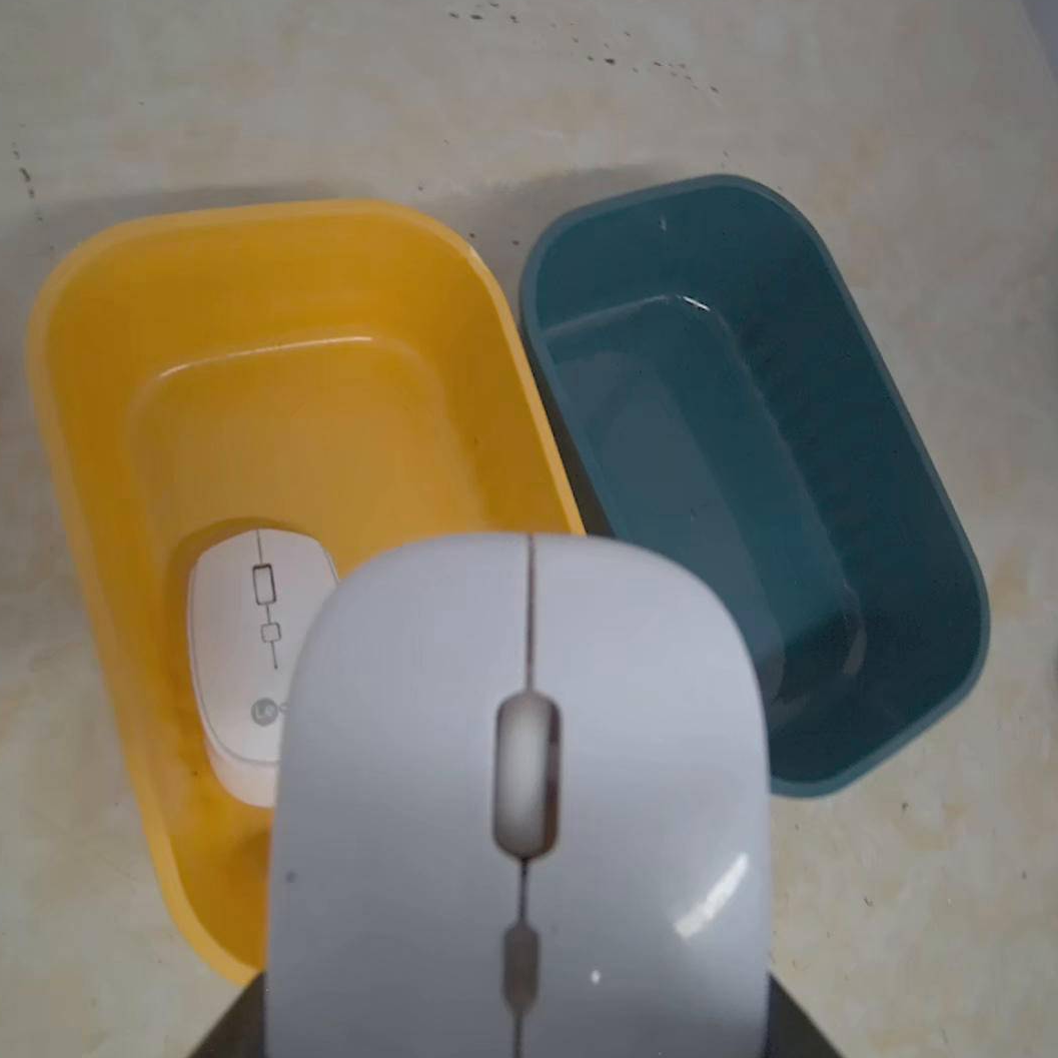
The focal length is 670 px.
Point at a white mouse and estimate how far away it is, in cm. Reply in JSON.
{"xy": [262, 581], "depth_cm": 24.7}
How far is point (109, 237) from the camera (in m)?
0.221
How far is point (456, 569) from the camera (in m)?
0.074
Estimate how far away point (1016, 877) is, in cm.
35.8
